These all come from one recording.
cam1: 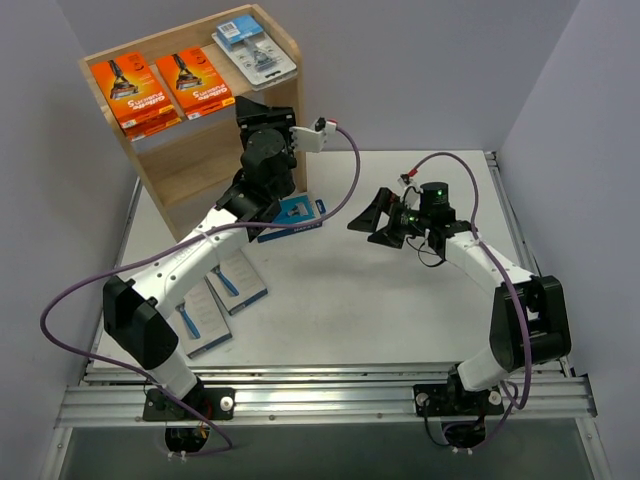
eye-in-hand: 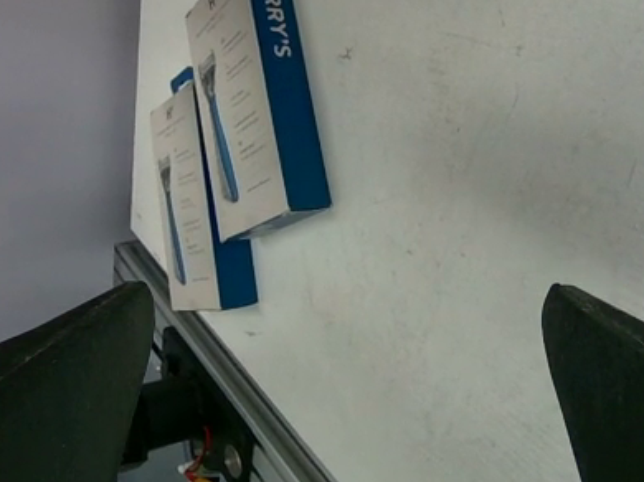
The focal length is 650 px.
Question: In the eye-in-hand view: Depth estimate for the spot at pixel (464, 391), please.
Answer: Roughly 35.1 centimetres.

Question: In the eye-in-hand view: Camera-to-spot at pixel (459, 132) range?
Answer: Roughly 33.2 centimetres.

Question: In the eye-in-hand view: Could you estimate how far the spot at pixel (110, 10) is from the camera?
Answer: Roughly 73.2 centimetres.

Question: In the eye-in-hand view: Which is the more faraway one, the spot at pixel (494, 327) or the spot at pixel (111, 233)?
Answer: The spot at pixel (111, 233).

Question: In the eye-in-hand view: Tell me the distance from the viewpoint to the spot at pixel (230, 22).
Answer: Roughly 45.9 centimetres.

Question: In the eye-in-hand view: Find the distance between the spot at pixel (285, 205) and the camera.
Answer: Roughly 42.2 centimetres.

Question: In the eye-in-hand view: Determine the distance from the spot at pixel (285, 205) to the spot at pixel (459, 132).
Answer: Roughly 13.5 centimetres.

